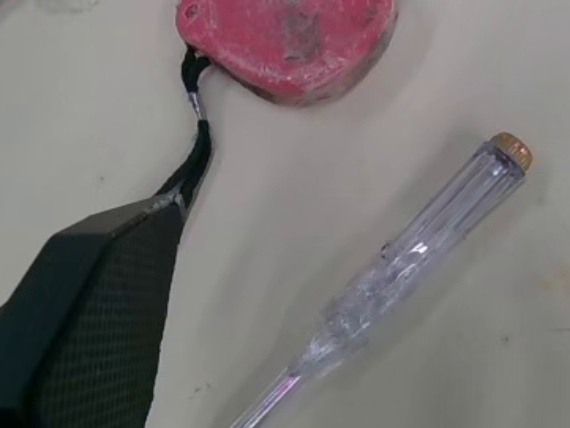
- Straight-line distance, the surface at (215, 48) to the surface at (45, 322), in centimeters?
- around 12.9 centimeters
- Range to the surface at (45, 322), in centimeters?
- around 6.5 centimeters
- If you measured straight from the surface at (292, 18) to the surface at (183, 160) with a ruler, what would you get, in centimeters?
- around 5.4 centimeters
